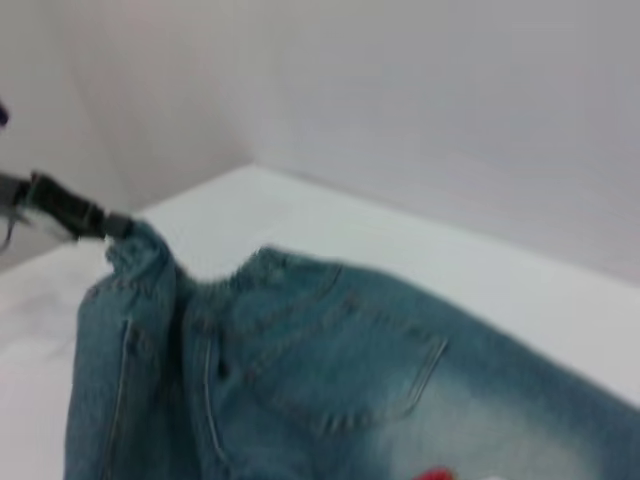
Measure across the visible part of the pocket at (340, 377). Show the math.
Physical size ≈ 12.4 cm
Endpoints: (283, 414), (424, 324)
Size in the image = sqrt((424 - 283)^2 + (414 - 324)^2) = 167 px
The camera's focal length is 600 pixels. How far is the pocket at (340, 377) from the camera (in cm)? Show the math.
Distance = focal length * physical size / size in the image = 600 * 12.4 / 167 = 44.6 cm
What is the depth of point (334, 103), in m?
0.662
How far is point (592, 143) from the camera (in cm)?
43.1
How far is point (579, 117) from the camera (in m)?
0.431
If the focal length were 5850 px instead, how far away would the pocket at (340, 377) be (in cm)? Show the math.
Distance = focal length * physical size / size in the image = 5850 * 12.4 / 167 = 434.4 cm
